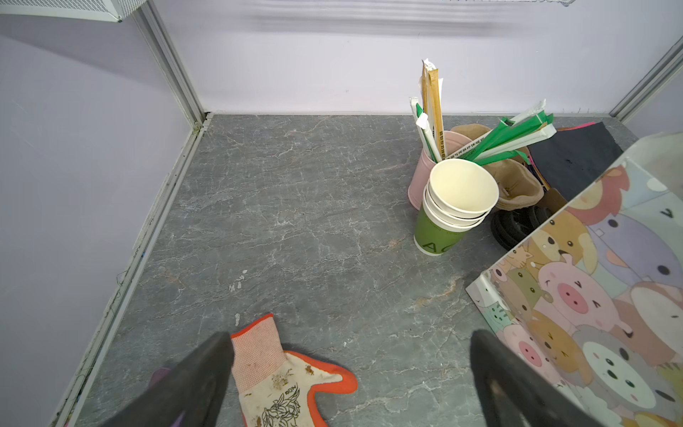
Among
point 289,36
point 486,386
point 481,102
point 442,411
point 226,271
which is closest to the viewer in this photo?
point 486,386

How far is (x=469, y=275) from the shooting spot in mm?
399

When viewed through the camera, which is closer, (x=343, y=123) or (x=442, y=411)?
(x=442, y=411)

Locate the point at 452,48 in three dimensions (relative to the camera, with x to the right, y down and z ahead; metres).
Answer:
(0.254, -0.357, 0.564)

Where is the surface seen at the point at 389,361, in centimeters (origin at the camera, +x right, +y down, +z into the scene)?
(6.2, 19.4, 32.8)

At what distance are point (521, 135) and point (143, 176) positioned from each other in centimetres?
65.4

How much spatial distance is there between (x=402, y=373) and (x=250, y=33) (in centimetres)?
66.4

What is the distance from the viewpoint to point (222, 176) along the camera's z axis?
504 millimetres

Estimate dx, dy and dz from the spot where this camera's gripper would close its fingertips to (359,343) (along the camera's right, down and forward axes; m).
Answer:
(0.021, 0.126, 0.243)

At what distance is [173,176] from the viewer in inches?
20.78

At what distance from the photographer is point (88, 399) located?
0.977 feet

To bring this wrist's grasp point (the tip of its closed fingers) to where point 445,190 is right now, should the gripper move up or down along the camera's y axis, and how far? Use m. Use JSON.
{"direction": "up", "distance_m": 0.079}

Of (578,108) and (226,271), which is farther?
(578,108)

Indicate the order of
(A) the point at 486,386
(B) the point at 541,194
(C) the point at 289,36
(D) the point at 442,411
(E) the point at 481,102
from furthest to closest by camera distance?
(E) the point at 481,102
(C) the point at 289,36
(B) the point at 541,194
(D) the point at 442,411
(A) the point at 486,386

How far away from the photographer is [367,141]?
0.577m

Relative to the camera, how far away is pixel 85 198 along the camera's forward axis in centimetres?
37.0

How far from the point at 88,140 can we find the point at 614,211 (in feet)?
2.124

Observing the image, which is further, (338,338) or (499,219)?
(499,219)

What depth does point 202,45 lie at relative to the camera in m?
0.535

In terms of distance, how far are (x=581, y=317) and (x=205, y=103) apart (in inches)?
31.65

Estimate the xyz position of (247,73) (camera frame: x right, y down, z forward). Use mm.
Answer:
(-236, -312, 584)

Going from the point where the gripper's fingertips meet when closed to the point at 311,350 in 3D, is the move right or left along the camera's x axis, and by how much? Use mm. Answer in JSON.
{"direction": "left", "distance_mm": 46}

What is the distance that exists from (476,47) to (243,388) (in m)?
0.760

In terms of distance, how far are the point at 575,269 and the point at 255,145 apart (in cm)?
57.6

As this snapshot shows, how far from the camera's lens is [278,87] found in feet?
2.007

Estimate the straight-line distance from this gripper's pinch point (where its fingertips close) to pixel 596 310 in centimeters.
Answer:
24.7

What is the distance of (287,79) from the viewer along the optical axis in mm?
597
